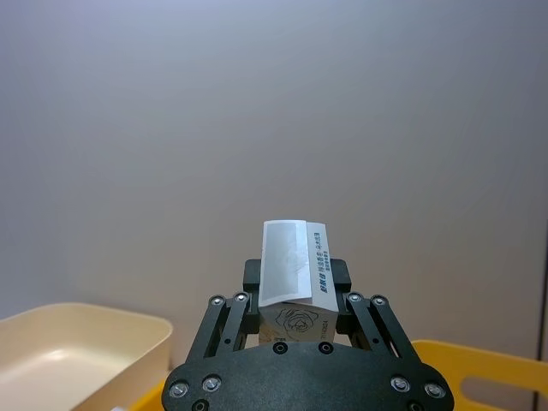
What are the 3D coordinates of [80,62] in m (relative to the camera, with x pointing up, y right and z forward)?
(0.227, -0.310, 0.531)

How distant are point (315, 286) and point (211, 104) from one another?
0.375 meters

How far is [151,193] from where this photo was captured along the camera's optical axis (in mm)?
504

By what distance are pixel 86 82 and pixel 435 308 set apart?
59.7 cm

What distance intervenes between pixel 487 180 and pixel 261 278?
1.061ft

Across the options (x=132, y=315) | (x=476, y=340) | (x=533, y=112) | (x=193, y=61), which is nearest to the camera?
(x=533, y=112)

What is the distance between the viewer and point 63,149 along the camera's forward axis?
556mm

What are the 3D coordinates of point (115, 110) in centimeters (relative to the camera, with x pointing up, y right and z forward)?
(14.8, -24.8, 51.8)

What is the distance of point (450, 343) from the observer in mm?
386

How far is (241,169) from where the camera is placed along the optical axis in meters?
0.455

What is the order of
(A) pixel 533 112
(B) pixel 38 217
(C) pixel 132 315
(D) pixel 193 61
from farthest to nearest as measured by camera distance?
(B) pixel 38 217 > (C) pixel 132 315 > (D) pixel 193 61 > (A) pixel 533 112

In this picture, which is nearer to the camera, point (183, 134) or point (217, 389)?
point (217, 389)

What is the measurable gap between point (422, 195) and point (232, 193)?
240 mm

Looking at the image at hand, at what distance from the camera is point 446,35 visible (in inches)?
14.54

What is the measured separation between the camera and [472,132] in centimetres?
36.7

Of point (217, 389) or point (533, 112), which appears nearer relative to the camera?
point (217, 389)

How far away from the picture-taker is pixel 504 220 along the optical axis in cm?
36.2

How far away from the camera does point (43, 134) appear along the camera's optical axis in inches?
22.38

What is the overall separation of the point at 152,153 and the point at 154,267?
173mm

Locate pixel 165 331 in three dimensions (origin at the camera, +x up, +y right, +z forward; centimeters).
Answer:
(-18.4, -16.0, 48.8)

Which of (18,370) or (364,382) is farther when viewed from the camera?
(18,370)

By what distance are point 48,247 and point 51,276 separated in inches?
2.05

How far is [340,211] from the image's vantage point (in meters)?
0.417
